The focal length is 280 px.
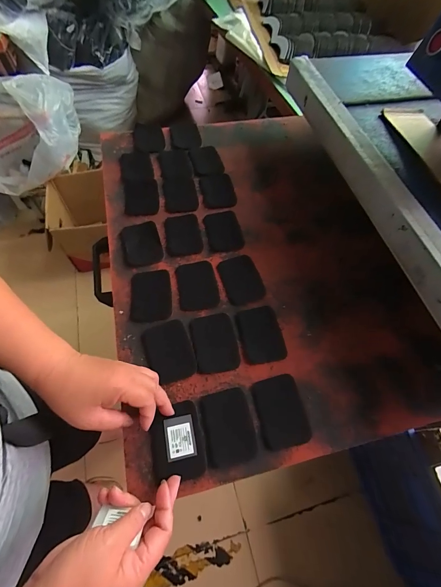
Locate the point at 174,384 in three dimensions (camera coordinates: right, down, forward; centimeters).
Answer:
(-6.3, 12.6, 39.1)

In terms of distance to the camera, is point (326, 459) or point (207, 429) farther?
point (326, 459)

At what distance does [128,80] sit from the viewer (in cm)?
154.9

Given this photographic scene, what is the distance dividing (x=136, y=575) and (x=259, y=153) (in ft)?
2.275

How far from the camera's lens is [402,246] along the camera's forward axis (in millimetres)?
398

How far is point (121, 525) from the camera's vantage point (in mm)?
256

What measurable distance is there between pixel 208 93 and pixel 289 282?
216.8cm

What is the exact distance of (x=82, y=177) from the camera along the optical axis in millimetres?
1312

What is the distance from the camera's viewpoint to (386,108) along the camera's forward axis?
1.657 feet

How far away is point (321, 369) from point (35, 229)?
62.96 inches

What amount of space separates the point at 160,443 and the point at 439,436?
2.304ft

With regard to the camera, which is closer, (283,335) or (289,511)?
(283,335)

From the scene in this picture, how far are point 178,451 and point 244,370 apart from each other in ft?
0.436

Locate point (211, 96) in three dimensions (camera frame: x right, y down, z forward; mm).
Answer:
(-64, -1432, 2101)

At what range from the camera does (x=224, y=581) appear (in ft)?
2.858

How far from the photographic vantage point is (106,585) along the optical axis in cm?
22.4

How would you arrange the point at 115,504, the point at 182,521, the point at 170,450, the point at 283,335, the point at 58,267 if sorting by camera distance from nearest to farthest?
1. the point at 115,504
2. the point at 170,450
3. the point at 283,335
4. the point at 182,521
5. the point at 58,267

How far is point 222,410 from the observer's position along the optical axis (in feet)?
1.234

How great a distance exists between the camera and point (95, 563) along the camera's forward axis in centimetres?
22.7

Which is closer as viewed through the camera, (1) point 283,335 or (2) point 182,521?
(1) point 283,335

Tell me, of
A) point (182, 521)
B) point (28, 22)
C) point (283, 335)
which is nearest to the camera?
point (283, 335)

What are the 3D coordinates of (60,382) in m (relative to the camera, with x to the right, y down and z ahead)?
(-0.161, 0.091, 0.288)

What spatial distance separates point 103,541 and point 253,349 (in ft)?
0.876
